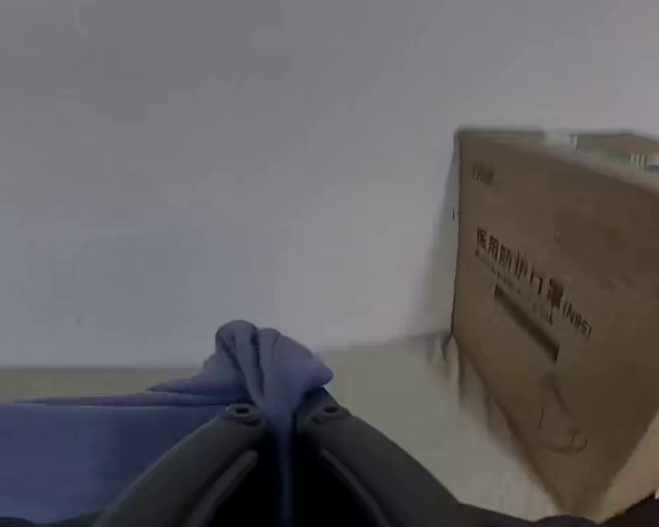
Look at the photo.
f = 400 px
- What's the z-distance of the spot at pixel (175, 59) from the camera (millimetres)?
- Roughly 654 mm.
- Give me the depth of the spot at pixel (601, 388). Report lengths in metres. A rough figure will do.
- Roughly 0.44 m.
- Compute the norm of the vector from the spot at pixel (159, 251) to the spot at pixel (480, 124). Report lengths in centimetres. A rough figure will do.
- Roughly 76 cm.
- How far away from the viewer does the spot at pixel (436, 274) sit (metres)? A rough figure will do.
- Roughly 0.93 m.
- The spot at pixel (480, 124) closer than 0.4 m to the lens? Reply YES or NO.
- NO.
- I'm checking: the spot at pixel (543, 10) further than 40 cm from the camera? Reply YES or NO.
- YES.
